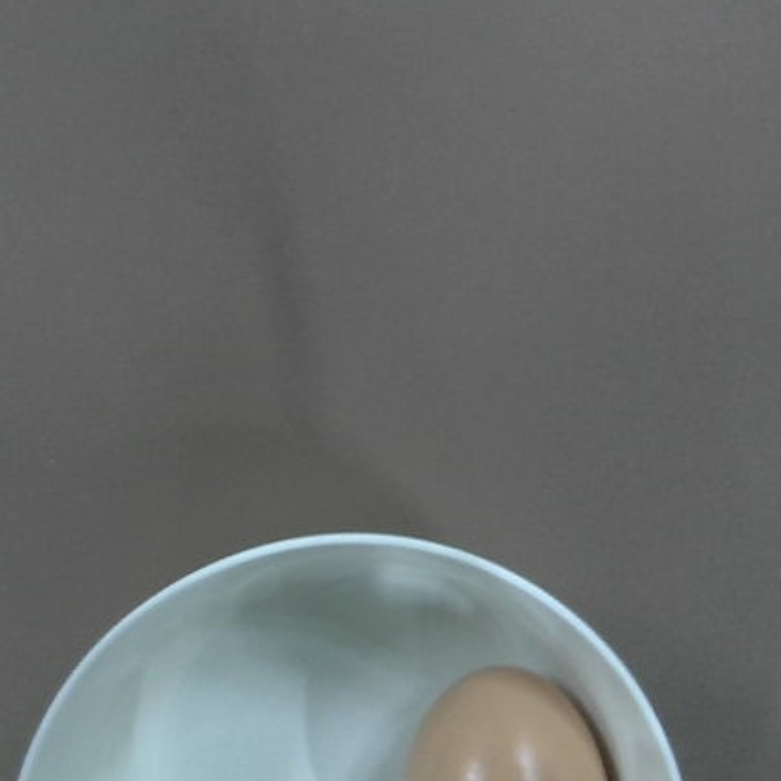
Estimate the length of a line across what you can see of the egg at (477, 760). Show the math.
Real size ≈ 3.7 cm
Endpoints: (408, 760), (602, 760)
Size in the image = 602 - 408 = 194 px
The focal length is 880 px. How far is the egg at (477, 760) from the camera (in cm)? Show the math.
Distance = focal length × real size / size in the image = 880 × 3.7 / 194 = 16.8 cm
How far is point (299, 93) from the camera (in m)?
0.199
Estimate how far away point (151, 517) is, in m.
0.199
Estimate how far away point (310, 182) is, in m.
0.199
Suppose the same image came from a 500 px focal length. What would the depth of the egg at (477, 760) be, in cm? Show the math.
Distance = focal length × real size / size in the image = 500 × 3.7 / 194 = 9.5 cm
